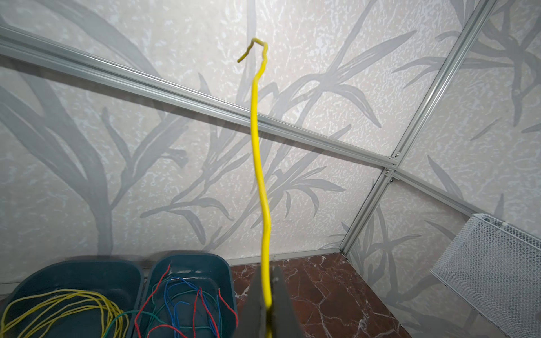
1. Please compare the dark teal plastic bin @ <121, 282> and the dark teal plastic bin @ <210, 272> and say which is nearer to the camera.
the dark teal plastic bin @ <121, 282>
